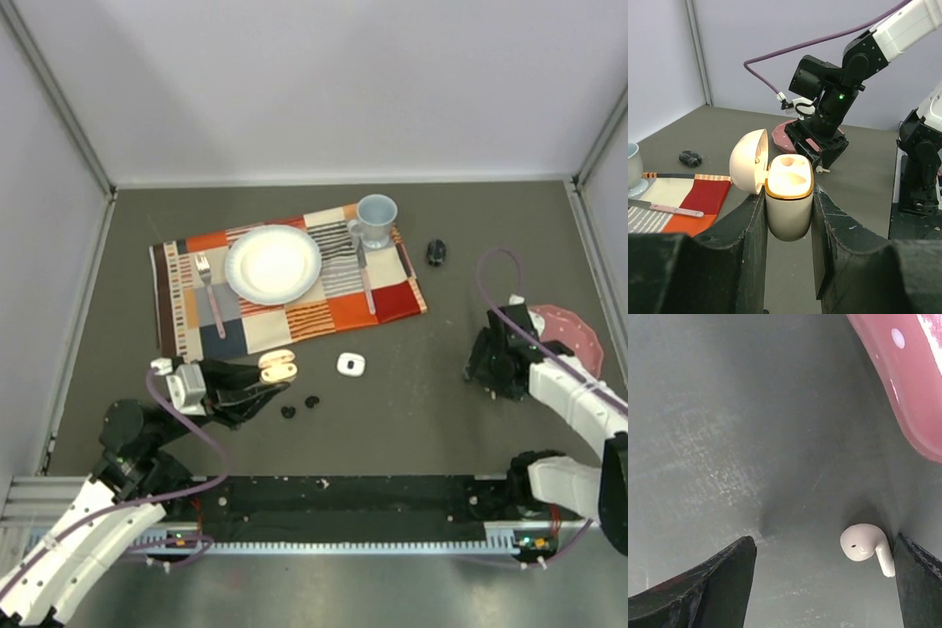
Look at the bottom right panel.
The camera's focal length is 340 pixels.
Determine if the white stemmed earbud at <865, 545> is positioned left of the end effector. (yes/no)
No.
